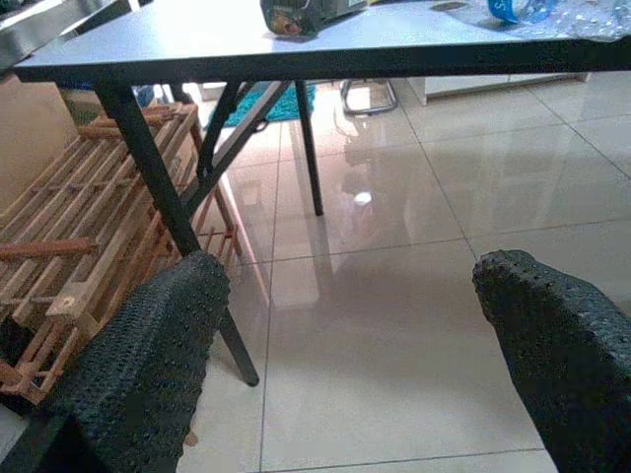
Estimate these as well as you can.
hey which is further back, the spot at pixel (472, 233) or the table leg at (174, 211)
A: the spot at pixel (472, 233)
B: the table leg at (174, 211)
A

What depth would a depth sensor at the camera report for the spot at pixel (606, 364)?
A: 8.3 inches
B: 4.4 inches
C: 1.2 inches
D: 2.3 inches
D

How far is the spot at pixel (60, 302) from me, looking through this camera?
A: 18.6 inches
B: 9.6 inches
A

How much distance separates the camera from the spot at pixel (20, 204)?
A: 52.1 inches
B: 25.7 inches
B

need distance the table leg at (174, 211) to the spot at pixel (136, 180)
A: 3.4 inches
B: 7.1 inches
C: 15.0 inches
B

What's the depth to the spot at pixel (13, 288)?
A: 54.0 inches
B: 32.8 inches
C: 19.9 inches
C

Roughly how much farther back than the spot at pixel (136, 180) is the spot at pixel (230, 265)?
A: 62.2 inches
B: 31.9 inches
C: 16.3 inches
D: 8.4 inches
C

